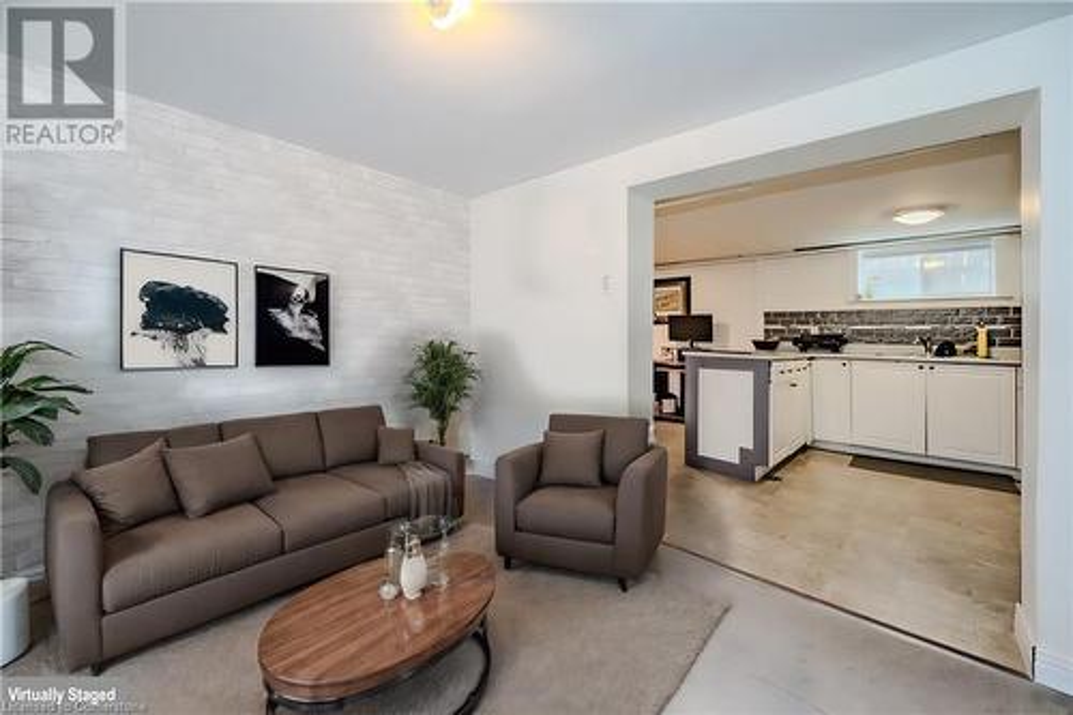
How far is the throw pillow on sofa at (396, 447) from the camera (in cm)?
321.1
